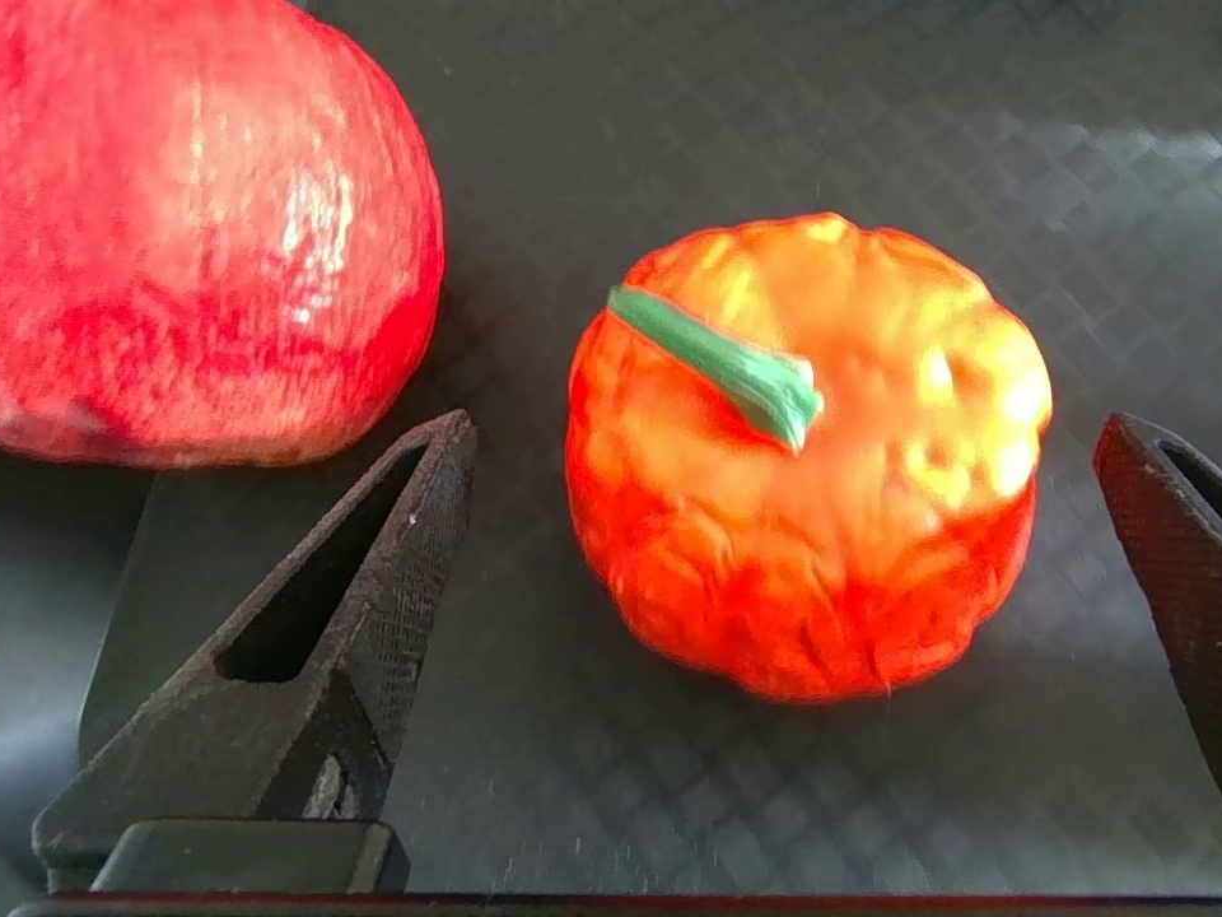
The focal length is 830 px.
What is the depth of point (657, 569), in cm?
11.2
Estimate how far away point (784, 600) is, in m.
0.107
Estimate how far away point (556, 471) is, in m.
0.167
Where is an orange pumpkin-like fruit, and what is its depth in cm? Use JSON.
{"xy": [802, 460], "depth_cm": 10.8}
